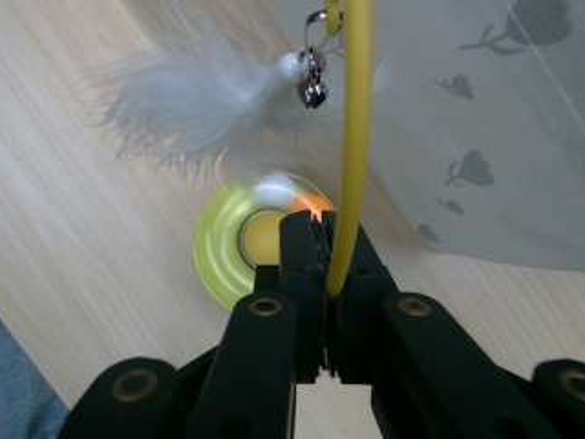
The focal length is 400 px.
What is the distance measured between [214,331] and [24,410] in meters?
0.150

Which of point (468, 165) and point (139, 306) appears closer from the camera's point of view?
point (468, 165)

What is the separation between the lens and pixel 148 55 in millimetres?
282

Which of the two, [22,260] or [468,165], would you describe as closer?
[468,165]

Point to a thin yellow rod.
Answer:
[351, 138]

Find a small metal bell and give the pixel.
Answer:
[315, 88]

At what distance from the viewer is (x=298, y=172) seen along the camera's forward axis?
29.6 centimetres

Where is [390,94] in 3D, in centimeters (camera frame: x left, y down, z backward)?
(-5.3, -6.8, -21.6)

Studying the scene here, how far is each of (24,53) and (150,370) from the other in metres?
0.301

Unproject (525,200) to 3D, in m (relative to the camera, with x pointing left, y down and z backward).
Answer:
(-0.102, -0.008, -0.176)

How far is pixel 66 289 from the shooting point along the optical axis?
0.272 metres

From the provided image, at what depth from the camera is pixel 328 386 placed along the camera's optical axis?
300mm

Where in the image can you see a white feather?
(189, 110)

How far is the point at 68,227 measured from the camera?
0.895ft

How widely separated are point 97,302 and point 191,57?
0.187 m

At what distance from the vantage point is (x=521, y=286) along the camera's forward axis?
1.058 feet

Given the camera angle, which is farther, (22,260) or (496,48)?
(22,260)

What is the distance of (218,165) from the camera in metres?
0.289

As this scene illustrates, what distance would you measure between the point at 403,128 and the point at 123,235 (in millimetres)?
200

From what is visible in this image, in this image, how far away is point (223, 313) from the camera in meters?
0.288
